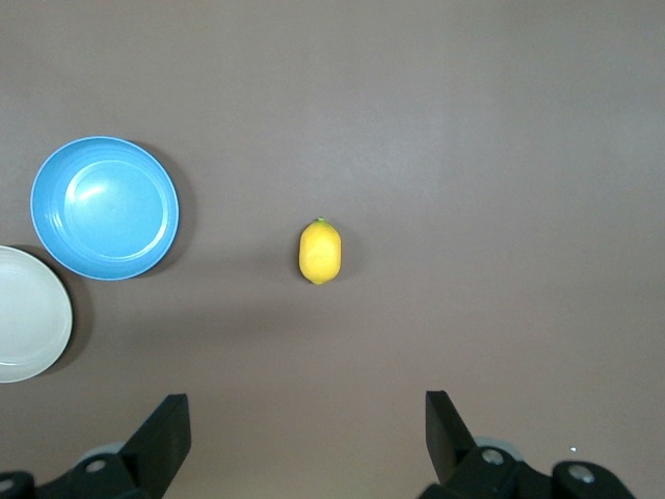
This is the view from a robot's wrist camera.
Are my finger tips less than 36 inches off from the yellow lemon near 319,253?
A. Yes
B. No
A
